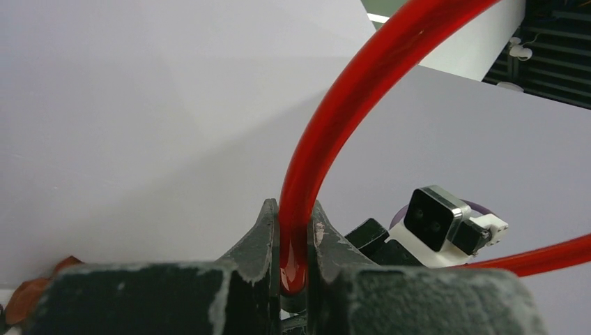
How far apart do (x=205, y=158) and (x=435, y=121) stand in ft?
2.012

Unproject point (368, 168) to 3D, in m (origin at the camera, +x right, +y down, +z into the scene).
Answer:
(0.199, 0.000, 0.880)

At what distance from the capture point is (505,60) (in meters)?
2.163

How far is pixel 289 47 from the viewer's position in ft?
2.353

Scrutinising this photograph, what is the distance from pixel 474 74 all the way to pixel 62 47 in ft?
6.451

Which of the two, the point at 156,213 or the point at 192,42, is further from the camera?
the point at 156,213

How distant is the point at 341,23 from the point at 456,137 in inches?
16.51

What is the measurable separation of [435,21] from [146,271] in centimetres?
8.1

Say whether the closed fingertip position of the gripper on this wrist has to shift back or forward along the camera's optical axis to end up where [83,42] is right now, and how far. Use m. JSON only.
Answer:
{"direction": "forward", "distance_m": 0.328}

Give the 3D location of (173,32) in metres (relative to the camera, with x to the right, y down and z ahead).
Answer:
(-0.232, -0.249, 0.548)

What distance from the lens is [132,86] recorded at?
0.549 metres

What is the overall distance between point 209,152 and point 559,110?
2.679 feet

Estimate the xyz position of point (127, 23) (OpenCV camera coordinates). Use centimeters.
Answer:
(-28.9, -24.2, 49.8)

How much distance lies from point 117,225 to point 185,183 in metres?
0.167

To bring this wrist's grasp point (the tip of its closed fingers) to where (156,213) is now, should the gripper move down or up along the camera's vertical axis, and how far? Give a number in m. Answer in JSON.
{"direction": "down", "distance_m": 0.087}

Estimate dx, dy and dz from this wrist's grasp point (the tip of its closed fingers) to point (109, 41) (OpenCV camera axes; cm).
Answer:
(-31.5, -22.9, 34.6)

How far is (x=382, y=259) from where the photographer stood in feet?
0.786

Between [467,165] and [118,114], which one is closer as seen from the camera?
[118,114]

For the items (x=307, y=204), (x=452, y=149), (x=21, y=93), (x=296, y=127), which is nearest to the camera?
(x=307, y=204)

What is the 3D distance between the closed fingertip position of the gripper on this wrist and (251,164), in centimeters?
68.9

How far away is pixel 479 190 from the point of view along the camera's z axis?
71.1 cm

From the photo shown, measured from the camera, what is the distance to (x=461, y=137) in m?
0.771

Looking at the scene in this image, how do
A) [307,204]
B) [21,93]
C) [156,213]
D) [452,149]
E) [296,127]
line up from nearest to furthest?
[307,204] → [21,93] → [156,213] → [452,149] → [296,127]

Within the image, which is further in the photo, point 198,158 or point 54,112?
point 198,158

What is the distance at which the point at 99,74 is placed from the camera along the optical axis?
51.0cm

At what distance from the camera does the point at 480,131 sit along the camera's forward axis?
0.752 m

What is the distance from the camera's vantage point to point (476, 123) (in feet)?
2.503
